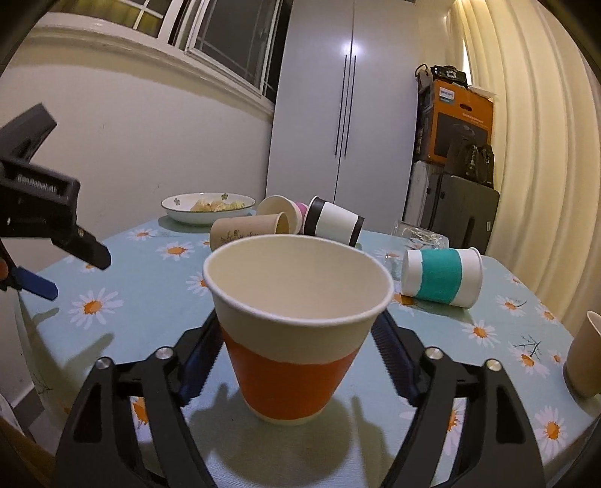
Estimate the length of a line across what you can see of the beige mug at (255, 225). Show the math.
Actual size: about 9.9 cm
Edges: (209, 236), (287, 218)
Size in pixels = sqrt((287 - 209)^2 + (236 - 218)^2) = 80 px
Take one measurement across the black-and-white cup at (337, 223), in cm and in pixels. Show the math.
Actual size: about 9.3 cm
Edges: (305, 213), (360, 231)
Size in pixels = sqrt((360 - 305)^2 + (231 - 213)^2) = 58 px
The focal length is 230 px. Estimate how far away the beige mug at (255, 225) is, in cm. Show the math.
Depth = focal length * actual size / size in pixels = 230 * 9.9 / 80 = 28.5 cm
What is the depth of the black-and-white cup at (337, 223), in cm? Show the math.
Depth = focal length * actual size / size in pixels = 230 * 9.3 / 58 = 36.9 cm
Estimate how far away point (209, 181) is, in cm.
101.3
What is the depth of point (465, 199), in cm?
92.2
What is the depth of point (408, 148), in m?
1.35
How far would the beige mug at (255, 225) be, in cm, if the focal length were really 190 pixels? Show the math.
Depth = focal length * actual size / size in pixels = 190 * 9.9 / 80 = 23.5 cm
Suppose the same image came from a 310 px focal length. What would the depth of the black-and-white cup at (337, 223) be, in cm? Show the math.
Depth = focal length * actual size / size in pixels = 310 * 9.3 / 58 = 49.7 cm
